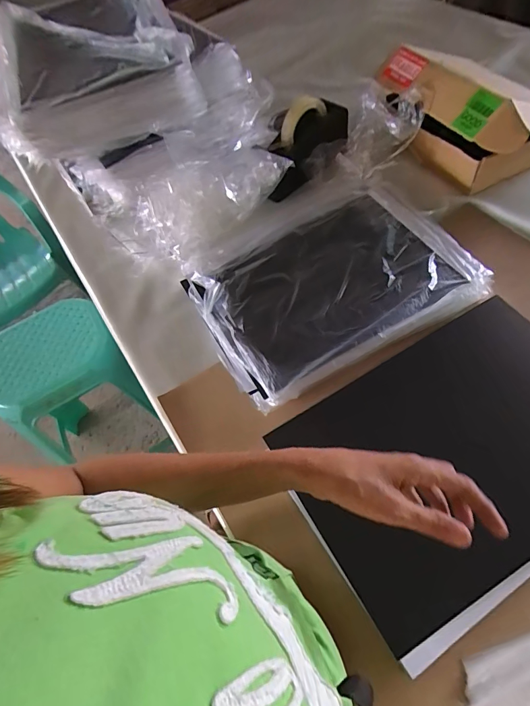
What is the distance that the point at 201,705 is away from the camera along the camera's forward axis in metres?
0.176

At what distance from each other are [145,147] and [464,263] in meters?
0.568

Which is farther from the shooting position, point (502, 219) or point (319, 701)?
point (502, 219)

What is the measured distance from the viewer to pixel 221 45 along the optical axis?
73.2 cm

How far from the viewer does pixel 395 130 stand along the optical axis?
693 millimetres

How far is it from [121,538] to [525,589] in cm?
41.9

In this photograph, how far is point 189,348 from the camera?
2.101ft

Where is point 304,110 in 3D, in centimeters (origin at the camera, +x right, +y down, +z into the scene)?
(7.2, -44.1, 72.1)

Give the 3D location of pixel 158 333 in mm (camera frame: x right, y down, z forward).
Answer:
(-175, -33, 652)

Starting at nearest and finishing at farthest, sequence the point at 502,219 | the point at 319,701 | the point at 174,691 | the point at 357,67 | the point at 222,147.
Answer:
the point at 174,691 → the point at 319,701 → the point at 502,219 → the point at 222,147 → the point at 357,67

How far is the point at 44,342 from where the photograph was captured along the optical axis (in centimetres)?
106.6

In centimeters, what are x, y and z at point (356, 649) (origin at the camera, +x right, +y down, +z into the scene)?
(9.4, 30.6, 40.8)

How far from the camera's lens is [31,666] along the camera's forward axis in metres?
0.144

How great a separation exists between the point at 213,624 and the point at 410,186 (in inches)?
29.77

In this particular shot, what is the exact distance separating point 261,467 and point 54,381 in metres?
0.880

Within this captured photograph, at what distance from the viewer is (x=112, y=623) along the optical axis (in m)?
0.173

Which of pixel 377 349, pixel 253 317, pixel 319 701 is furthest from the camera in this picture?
pixel 253 317

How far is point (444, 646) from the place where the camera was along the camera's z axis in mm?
361

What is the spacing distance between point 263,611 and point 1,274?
82.94 inches

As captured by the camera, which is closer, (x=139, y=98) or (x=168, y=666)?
(x=168, y=666)

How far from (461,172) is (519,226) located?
16.2cm

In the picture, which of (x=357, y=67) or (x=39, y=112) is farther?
(x=357, y=67)

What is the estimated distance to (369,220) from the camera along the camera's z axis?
0.657m
